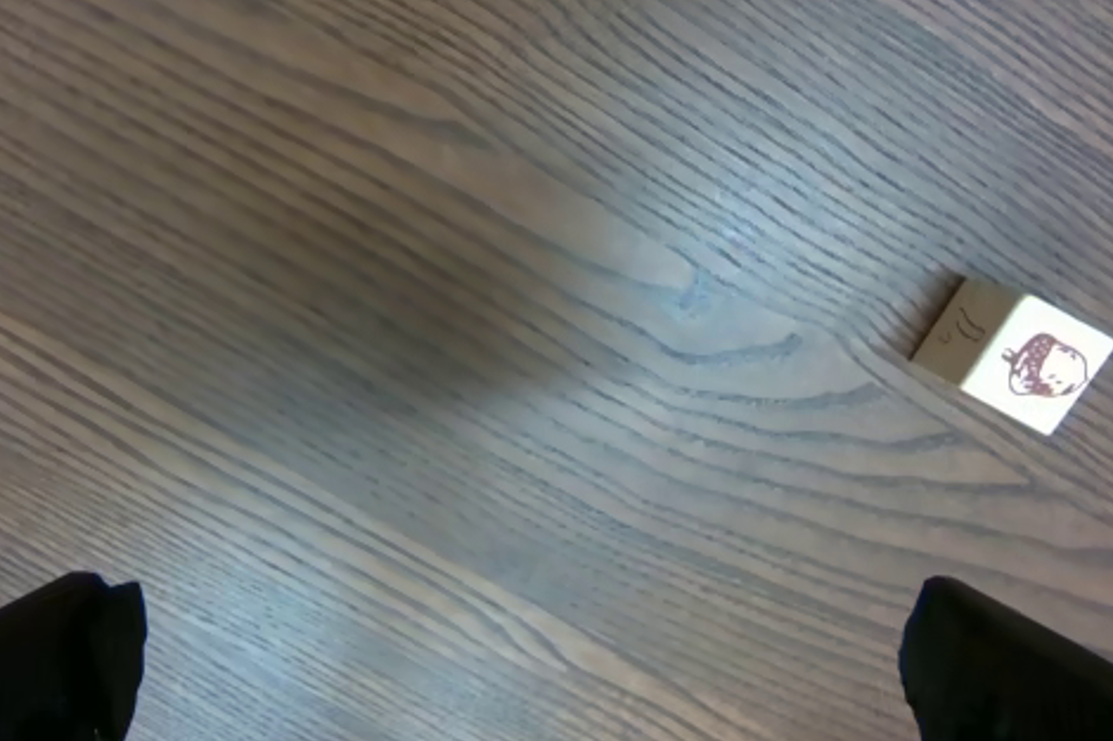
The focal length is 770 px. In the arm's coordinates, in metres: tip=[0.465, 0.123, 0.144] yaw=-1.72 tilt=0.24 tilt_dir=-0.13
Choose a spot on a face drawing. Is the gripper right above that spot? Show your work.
Face drawing: at (1050, 372)
Going straight down, the gripper lands at: (493, 358)
Offset right in the picture ≈ 0.151 m
Offset up in the picture ≈ 0.004 m
Picture right, in the arm's axes = (cos(yaw), sin(yaw)) = (cos(-1.72), sin(-1.72)) = (-0.149, -0.989)
Picture up, in the arm's axes = (-sin(yaw), cos(yaw)) = (0.989, -0.149)
Move = offset right · picture right + offset up · picture up = 0.151 · (-0.149, -0.989) + 0.004 · (0.989, -0.149) = (-0.019, -0.150) m
Goal = tip + move = (0.465, 0.123) + (-0.019, -0.150) = (0.446, -0.027) m
Length of the move = √((-0.019)² + (-0.150)²) = 0.151 m
Lined up (within 0.02 m)? 0.151 ≥ 0.02, so no
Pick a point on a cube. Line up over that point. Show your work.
Cube: at (1007, 346)
Going straight down, the gripper lands at: (493, 358)
Offset right in the picture ≈ 0.139 m
Offset up in the picture ≈ 0.012 m
Picture right, in the arm's axes = (cos(yaw), sin(yaw)) = (cos(-1.72), sin(-1.72)) = (-0.149, -0.989)
Picture up, in the arm's axes = (-sin(yaw), cos(yaw)) = (0.989, -0.149)
Move = offset right · picture right + offset up · picture up = 0.139 · (-0.149, -0.989) + 0.012 · (0.989, -0.149) = (-0.009, -0.139) m
Goal = tip + move = (0.465, 0.123) + (-0.009, -0.139) = (0.456, -0.016) m
Length of the move = √((-0.009)² + (-0.139)²) = 0.139 m
Lined up before moving (within 0.02 m)? 0.139 ≥ 0.02, so no
